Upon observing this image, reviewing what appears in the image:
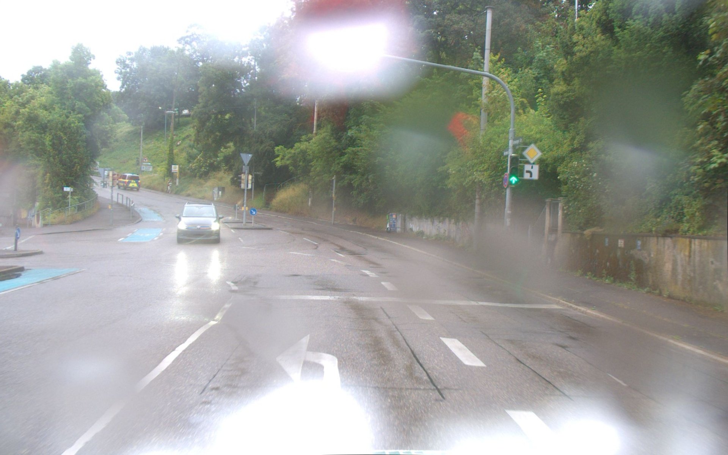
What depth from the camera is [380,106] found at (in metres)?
35.9

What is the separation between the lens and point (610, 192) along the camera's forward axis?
16296 mm

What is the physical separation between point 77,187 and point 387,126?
23.0 metres

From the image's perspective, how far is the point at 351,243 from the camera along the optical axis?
91.3 ft

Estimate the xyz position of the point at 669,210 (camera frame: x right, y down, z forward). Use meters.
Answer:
(6.80, -0.28, 13.92)

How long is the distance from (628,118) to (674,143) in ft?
11.4

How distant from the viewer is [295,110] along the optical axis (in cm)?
6197

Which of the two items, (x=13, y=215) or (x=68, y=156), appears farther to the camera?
(x=13, y=215)

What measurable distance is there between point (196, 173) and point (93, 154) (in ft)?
105

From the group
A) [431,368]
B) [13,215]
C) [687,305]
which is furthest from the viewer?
[13,215]

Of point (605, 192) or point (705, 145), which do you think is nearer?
point (705, 145)

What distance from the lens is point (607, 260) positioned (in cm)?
1567

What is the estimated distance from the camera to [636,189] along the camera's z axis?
15.5 meters

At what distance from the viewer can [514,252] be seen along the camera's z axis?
22.0m

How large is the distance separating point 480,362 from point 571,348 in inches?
70.6

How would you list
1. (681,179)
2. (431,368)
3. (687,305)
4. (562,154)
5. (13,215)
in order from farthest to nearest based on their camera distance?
(13,215)
(562,154)
(681,179)
(687,305)
(431,368)

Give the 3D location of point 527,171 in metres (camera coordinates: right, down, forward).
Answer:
(4.58, -1.44, 17.76)

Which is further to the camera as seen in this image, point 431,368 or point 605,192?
point 605,192

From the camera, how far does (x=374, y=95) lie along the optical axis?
39424mm

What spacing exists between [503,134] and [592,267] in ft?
22.3

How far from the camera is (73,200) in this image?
131ft

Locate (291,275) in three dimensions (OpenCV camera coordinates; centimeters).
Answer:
(-200, 125, 1557)

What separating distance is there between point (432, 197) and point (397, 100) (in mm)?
14162
